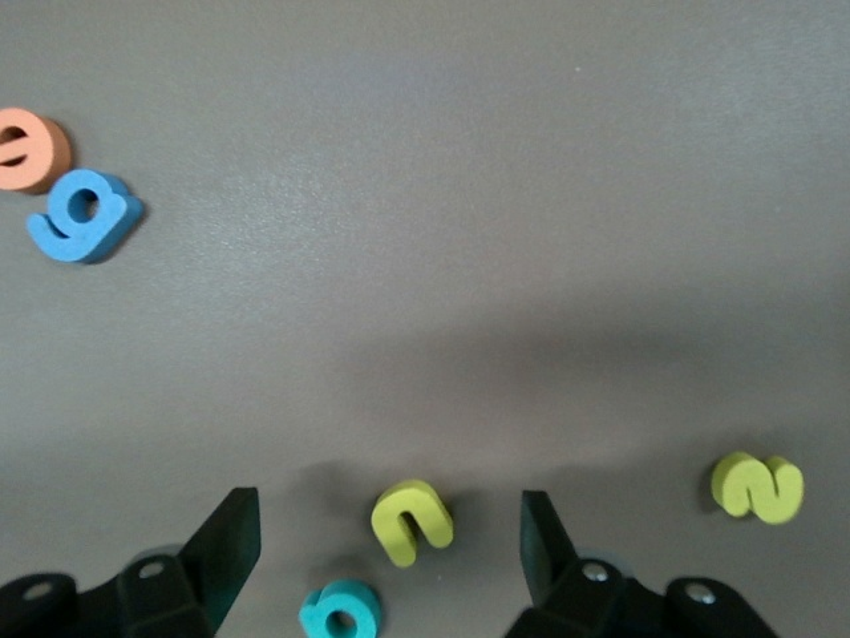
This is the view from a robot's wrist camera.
left-right and up-down from the gripper axis to the orange letter at pixel [33, 142] (mm) ... left by 119 / up by 117
tool tip to the orange letter at pixel [33, 142] along axis (mm) ... 19
